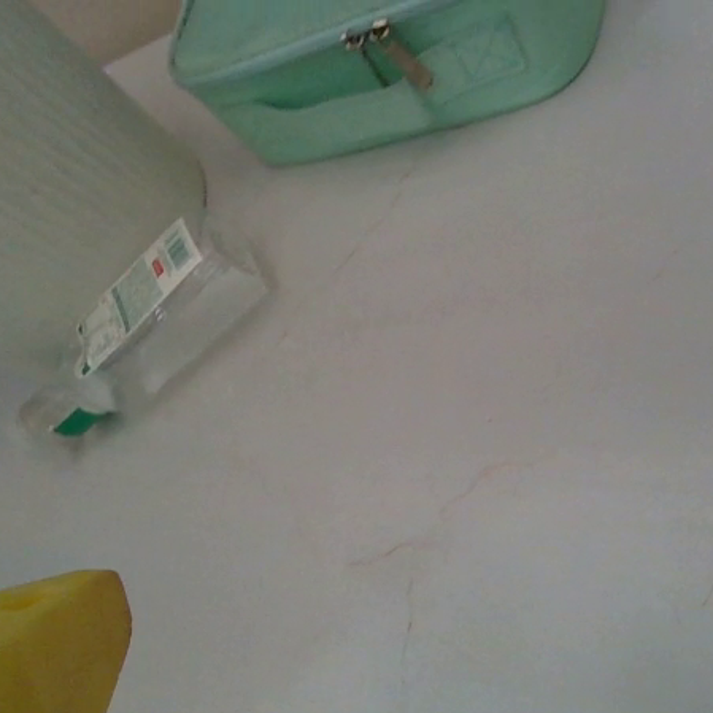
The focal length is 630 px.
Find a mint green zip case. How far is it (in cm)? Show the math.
Pixel: (312, 80)
Endpoints: (178, 82), (567, 82)
Apparent size = 567 - 178 = 389 px
Physical size: about 22.7 cm
Distance from the camera = focal length * physical size / apparent size = 630 * 22.7 / 389 = 36.8 cm
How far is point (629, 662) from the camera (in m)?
0.23
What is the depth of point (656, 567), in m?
0.24
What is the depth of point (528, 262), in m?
0.31
